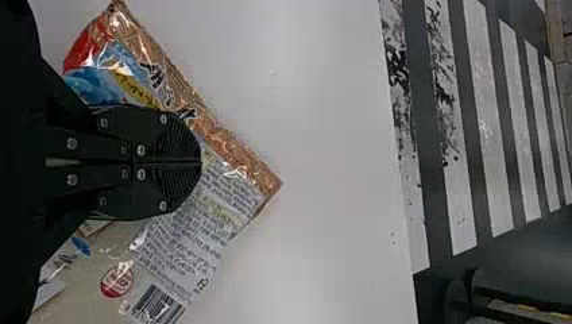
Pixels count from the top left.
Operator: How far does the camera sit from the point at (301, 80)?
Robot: Roughly 12.1 inches.
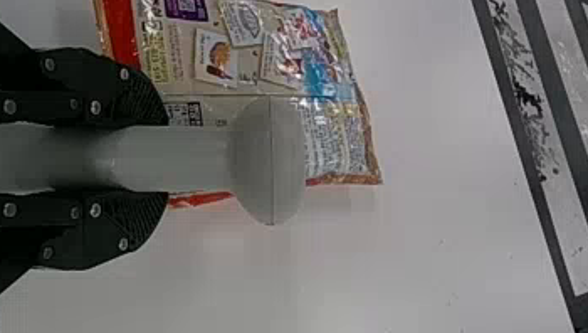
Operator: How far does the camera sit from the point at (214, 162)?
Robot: Roughly 7.2 inches.
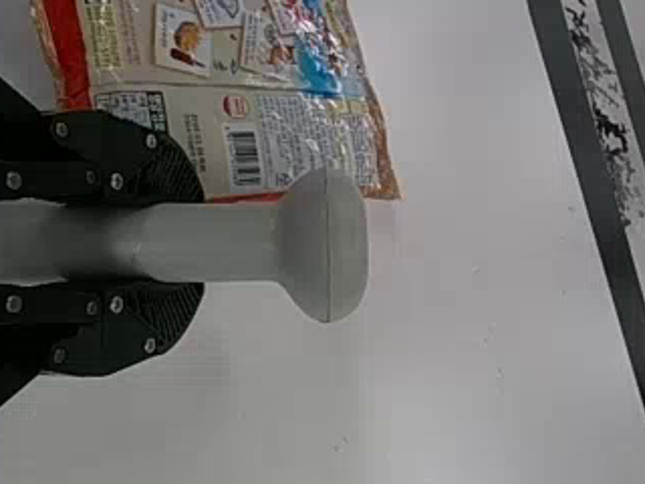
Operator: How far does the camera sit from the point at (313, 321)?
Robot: Roughly 11.8 inches.
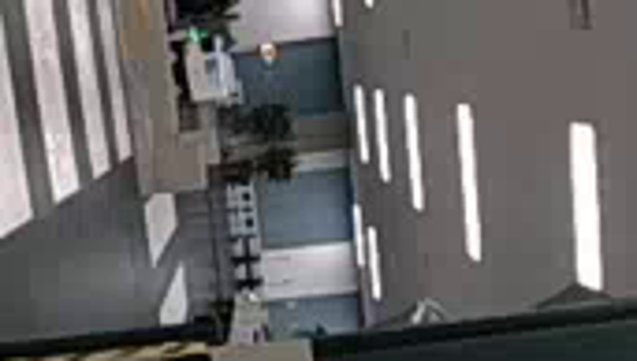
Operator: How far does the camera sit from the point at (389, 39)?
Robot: Roughly 376.3 inches.
